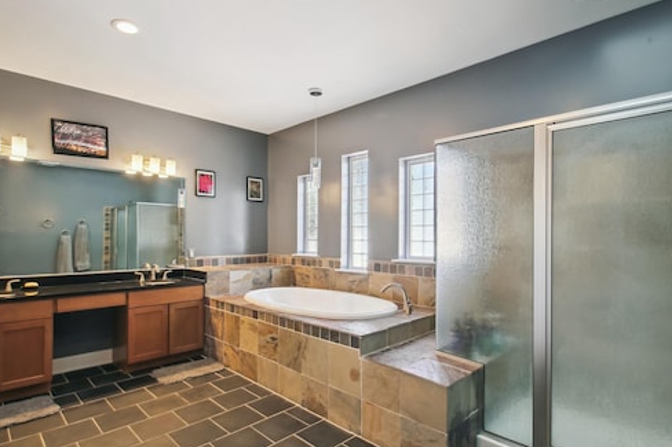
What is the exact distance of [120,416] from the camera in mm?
2707

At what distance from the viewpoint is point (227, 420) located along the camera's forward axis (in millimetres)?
2662

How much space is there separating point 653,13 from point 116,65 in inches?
153

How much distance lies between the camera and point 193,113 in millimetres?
4355

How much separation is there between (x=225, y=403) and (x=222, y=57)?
2769 mm

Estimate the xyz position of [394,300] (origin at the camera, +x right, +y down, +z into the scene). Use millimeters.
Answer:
(587, 774, 3681)

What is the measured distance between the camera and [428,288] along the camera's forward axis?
3.40 m

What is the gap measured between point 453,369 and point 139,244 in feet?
11.5

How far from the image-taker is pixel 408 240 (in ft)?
12.1

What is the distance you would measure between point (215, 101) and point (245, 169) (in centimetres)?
123

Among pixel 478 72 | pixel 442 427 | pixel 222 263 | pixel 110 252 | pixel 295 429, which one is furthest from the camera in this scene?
pixel 222 263

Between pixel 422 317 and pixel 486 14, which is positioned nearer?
pixel 486 14

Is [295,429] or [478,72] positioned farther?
[478,72]

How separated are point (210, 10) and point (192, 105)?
196cm

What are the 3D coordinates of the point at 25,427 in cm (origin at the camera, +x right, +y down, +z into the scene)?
(-215, 141, 253)

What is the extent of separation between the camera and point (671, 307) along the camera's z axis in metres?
1.73

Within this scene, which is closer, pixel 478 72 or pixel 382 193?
pixel 478 72

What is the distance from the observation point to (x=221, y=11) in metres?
2.29

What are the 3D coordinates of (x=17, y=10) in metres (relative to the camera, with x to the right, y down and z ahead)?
(-2.02, -1.35, 2.28)

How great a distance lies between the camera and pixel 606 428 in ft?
6.24

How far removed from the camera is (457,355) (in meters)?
2.47

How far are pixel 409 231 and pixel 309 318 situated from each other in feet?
4.43

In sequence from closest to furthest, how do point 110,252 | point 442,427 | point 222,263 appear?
point 442,427 → point 110,252 → point 222,263
